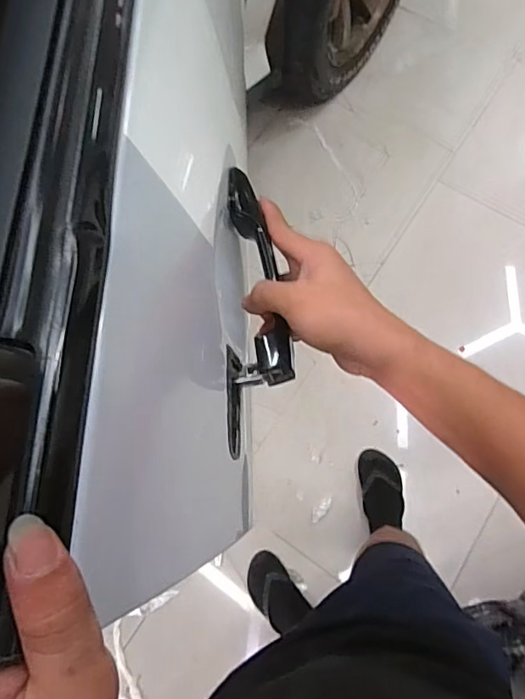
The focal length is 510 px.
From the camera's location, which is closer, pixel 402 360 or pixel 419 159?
pixel 402 360

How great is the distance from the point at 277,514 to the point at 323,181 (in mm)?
1045

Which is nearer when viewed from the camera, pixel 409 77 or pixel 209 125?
pixel 209 125

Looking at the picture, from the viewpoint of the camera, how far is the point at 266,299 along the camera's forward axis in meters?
0.368

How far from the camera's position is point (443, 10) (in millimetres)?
1863

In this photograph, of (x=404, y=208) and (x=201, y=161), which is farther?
(x=404, y=208)

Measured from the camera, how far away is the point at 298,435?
146.7cm

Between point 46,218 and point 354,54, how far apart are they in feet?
5.903

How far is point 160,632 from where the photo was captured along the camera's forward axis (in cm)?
136.3

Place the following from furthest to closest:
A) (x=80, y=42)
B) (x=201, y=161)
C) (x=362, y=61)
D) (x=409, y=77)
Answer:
1. (x=409, y=77)
2. (x=362, y=61)
3. (x=201, y=161)
4. (x=80, y=42)

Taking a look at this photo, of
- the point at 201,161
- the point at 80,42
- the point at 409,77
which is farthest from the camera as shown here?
the point at 409,77

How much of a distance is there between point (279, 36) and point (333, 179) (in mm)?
507

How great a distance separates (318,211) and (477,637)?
1.325 meters

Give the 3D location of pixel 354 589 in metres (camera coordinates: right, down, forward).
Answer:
(0.107, 0.278, 0.615)

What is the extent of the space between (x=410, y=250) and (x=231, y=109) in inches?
41.89

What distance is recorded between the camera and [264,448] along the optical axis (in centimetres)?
146.0

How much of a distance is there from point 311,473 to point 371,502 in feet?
0.576

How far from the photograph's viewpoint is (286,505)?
1.421 metres

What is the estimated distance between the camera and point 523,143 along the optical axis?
5.844ft

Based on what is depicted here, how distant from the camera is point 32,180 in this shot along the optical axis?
0.745ft

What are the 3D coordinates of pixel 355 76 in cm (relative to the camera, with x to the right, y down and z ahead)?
(33.8, -99.0, 177.6)

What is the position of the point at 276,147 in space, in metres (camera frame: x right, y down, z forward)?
(0.046, -0.688, 1.678)

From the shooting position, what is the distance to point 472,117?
1.758m
